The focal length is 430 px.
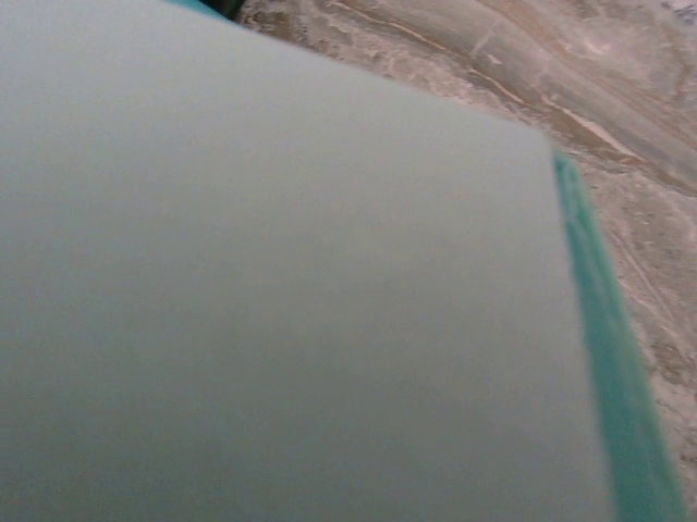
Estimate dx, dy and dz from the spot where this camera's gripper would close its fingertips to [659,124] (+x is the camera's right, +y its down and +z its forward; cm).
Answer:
(18.8, -11.9, 16.3)

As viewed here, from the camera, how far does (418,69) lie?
0.234 meters

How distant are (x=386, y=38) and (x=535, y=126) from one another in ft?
0.320

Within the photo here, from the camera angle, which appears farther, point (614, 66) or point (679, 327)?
point (614, 66)

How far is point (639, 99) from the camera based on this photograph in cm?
25.9

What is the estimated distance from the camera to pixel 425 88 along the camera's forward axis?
0.232m

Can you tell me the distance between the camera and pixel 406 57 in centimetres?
23.5

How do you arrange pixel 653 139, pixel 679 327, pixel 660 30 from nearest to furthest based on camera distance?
pixel 679 327 < pixel 653 139 < pixel 660 30

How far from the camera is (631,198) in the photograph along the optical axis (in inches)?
9.47

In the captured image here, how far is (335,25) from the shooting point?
0.231 meters

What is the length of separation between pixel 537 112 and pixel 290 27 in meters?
0.146

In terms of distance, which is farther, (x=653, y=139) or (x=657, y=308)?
(x=653, y=139)

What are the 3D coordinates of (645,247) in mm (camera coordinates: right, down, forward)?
(164, -8, 235)

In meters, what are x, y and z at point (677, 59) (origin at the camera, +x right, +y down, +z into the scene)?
(0.212, -0.131, 0.272)

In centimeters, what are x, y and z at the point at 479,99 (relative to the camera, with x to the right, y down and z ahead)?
(7.3, -9.1, 23.7)

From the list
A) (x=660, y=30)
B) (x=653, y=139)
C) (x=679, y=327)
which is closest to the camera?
(x=679, y=327)

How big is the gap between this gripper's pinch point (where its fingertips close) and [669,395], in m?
0.207

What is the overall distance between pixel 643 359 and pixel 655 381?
12 mm

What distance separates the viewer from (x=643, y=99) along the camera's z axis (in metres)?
0.259

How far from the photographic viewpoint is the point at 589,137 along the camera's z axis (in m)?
0.245

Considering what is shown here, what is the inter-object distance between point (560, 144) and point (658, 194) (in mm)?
66

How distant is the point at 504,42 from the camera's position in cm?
25.0

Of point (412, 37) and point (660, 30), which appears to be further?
point (660, 30)

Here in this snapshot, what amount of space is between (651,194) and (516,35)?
123mm

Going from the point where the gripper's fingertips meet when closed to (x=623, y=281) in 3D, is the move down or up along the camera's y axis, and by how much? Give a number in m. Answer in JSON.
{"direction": "up", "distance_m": 0.025}
